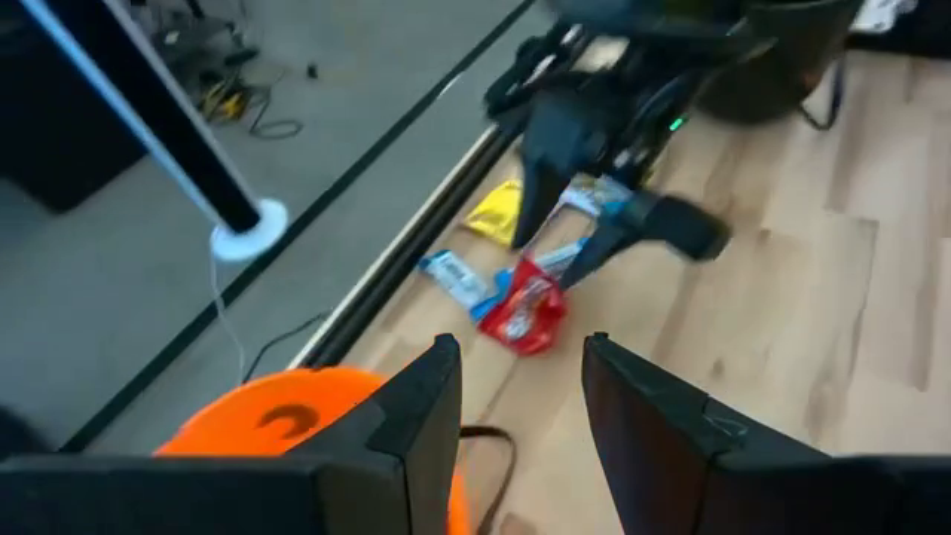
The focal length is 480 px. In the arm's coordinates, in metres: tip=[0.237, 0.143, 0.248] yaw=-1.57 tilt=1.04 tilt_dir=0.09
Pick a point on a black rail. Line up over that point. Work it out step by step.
Black rail: at (400, 254)
Spot straight below the gripper: below the picture
Gap right in the picture ≈ -0.125 m
Gap up in the picture ≈ 0.250 m
Picture right, in the arm's axes = (cos(yaw), sin(yaw)) = (cos(-1.57), sin(-1.57)) = (0.001, -1.000)
Picture up, in the arm's axes = (-sin(yaw), cos(yaw)) = (1.000, 0.001)
Move = gap right * picture right + gap up * picture up = -0.125 * (0.001, -1.000) + 0.250 * (1.000, 0.001) = (0.250, 0.125) m
New position = tip + move = (0.237, 0.143) + (0.250, 0.125) = (0.487, 0.268) m
Distance to move = sqrt(0.250^2 + 0.125^2) = 0.280 m
Lined up to begin with (within 0.02 m)? 0.280 >= 0.02, so no
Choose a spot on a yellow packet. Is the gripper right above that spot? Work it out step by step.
Yellow packet: at (498, 213)
Spot straight below the gripper: below the picture
Gap right in the picture ≈ -0.030 m
Gap up in the picture ≈ 0.298 m
Picture right, in the arm's axes = (cos(yaw), sin(yaw)) = (cos(-1.57), sin(-1.57)) = (0.001, -1.000)
Picture up, in the arm's axes = (-sin(yaw), cos(yaw)) = (1.000, 0.001)
Move = gap right * picture right + gap up * picture up = -0.030 * (0.001, -1.000) + 0.298 * (1.000, 0.001) = (0.298, 0.030) m
New position = tip + move = (0.237, 0.143) + (0.298, 0.030) = (0.535, 0.173) m
Distance to move = sqrt(0.298^2 + 0.030^2) = 0.300 m
Lined up (within 0.02 m)? 0.300 >= 0.02, so no
